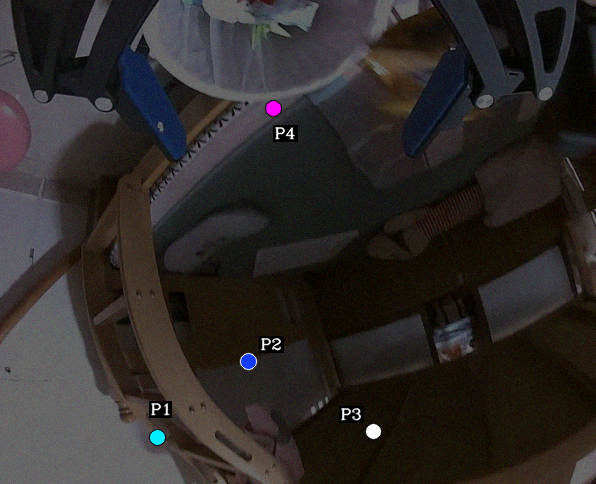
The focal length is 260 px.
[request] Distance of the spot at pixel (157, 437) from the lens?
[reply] Estimated at 61.7 cm.
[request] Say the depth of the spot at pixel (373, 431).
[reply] Looks like 88.3 cm.
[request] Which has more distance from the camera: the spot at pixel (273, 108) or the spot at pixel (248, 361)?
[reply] The spot at pixel (248, 361), I'd say.
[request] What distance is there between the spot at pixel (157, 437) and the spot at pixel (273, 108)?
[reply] It's about 104.3 cm.
